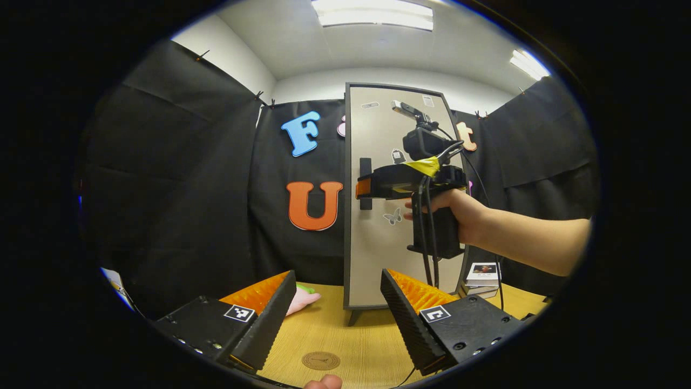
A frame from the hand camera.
Operator: What's the depth to pixel column 359, row 113? A rough figure will do. Answer in a sentence.
Robot: From the look of it, pixel column 359, row 113 is 19 inches from the camera.
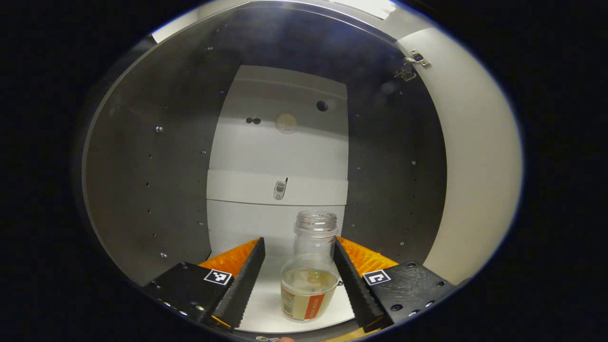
Operator: What's the depth to pixel column 390, row 68? A rough figure will do. Answer in a sentence.
Robot: From the look of it, pixel column 390, row 68 is 8 inches from the camera.
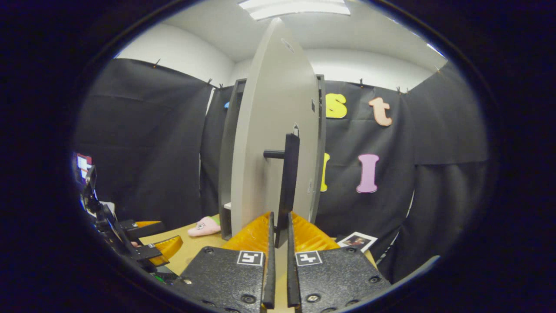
Operator: What's the depth to the printed card near column 356, row 241? A rough figure will do. Answer in a sentence.
Robot: From the look of it, the printed card near column 356, row 241 is 21 inches from the camera.
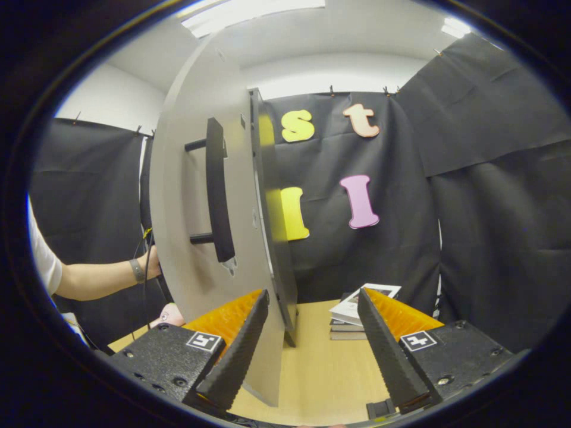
Operator: What's the depth to the pale matt cabinet door near column 184, row 196? A rough figure will do. Answer in a sentence.
Robot: From the look of it, the pale matt cabinet door near column 184, row 196 is 6 inches from the camera.
